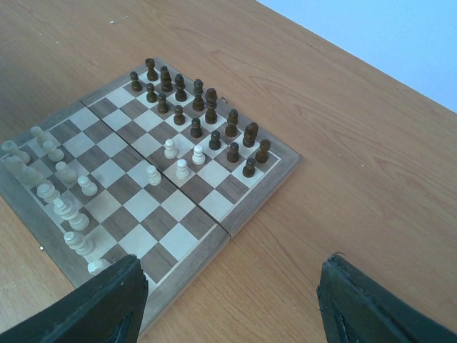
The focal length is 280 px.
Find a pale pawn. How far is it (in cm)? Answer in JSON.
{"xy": [89, 189], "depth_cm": 31.0}
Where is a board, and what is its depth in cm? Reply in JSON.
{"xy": [176, 223], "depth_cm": 30.9}
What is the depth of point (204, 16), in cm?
56.7
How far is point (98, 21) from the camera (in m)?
0.53
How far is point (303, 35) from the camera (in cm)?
55.6
